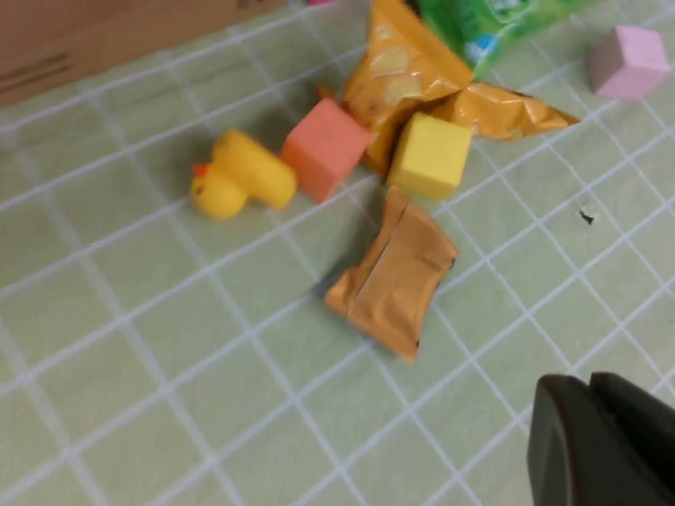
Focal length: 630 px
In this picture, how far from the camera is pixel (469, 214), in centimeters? 41.1cm
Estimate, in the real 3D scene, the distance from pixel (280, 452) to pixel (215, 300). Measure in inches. 3.4in
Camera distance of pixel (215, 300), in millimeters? 346mm
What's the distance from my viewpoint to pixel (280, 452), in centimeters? 32.2cm
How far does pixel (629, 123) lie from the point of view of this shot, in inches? 18.9in
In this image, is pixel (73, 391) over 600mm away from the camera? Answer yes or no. no
